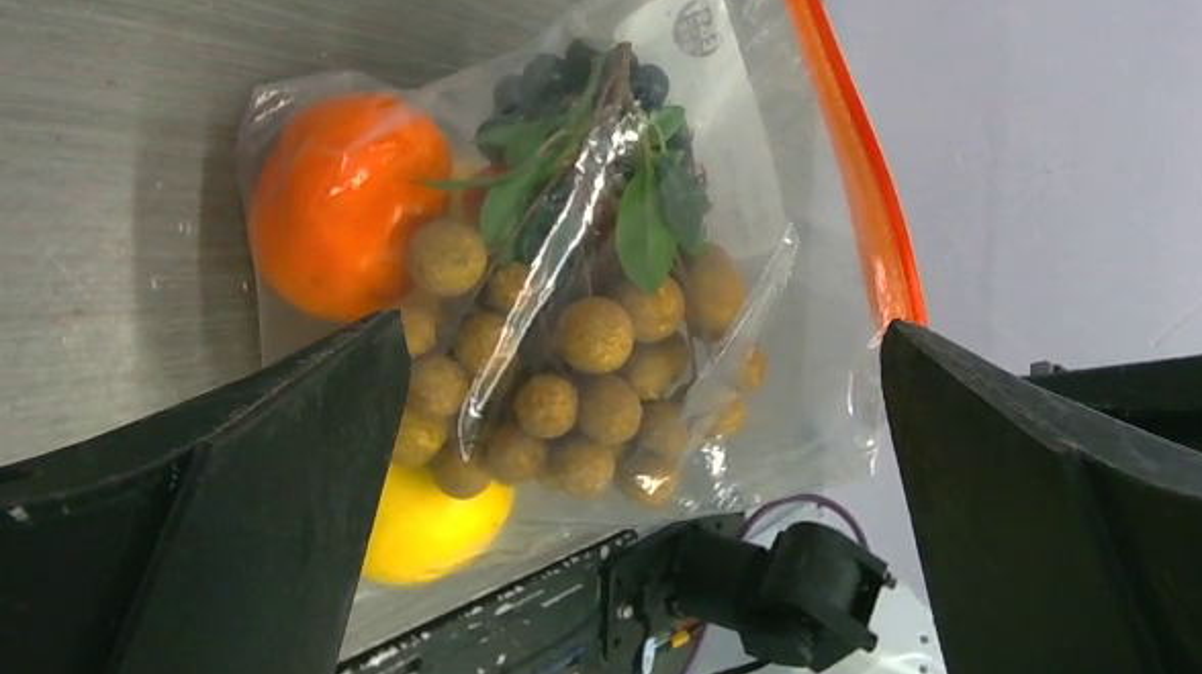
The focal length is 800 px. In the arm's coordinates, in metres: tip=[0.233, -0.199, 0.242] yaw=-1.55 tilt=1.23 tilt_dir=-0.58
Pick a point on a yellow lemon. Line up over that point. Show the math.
Yellow lemon: at (430, 534)
Going straight down, the gripper lands at: (76, 287)
Offset right in the image ≈ 0.087 m
Offset up in the image ≈ -0.093 m
Image right, in the arm's axes = (cos(yaw), sin(yaw)) = (cos(-1.55), sin(-1.55)) = (0.021, -1.000)
Image up, in the arm's axes = (-sin(yaw), cos(yaw)) = (1.000, 0.021)
Move = offset right × image right + offset up × image up = 0.087 × (0.021, -1.000) + (-0.093) × (1.000, 0.021) = (-0.091, -0.089) m
Target = tip + move = (0.233, -0.199) + (-0.091, -0.089) = (0.142, -0.288) m
Distance to move = √((-0.091)² + (-0.089)²) = 0.127 m
Lined up before the move (within 0.02 m)? 0.127 ≥ 0.02, so no
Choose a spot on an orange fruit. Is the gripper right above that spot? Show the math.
Orange fruit: at (338, 203)
Going straight down, the gripper lands at: (76, 287)
Offset right in the image ≈ 0.049 m
Offset up in the image ≈ 0.030 m
Image right, in the arm's axes = (cos(yaw), sin(yaw)) = (cos(-1.55), sin(-1.55)) = (0.021, -1.000)
Image up, in the arm's axes = (-sin(yaw), cos(yaw)) = (1.000, 0.021)
Move = offset right × image right + offset up × image up = 0.049 × (0.021, -1.000) + 0.030 × (1.000, 0.021) = (0.031, -0.048) m
Target = tip + move = (0.233, -0.199) + (0.031, -0.048) = (0.264, -0.247) m
Distance to move = √(0.031² + (-0.048)²) = 0.057 m
Lined up (within 0.02 m)? 0.057 ≥ 0.02, so no
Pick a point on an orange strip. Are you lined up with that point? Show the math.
Orange strip: at (892, 280)
Going straight down, the gripper lands at: (76, 287)
Offset right in the image ≈ 0.118 m
Offset up in the image ≈ 0.007 m
Image right, in the arm's axes = (cos(yaw), sin(yaw)) = (cos(-1.55), sin(-1.55)) = (0.021, -1.000)
Image up, in the arm's axes = (-sin(yaw), cos(yaw)) = (1.000, 0.021)
Move = offset right × image right + offset up × image up = 0.118 × (0.021, -1.000) + 0.007 × (1.000, 0.021) = (0.009, -0.118) m
Target = tip + move = (0.233, -0.199) + (0.009, -0.118) = (0.242, -0.317) m
Distance to move = √(0.009² + (-0.118)²) = 0.118 m
Lined up (within 0.02 m)? 0.118 ≥ 0.02, so no
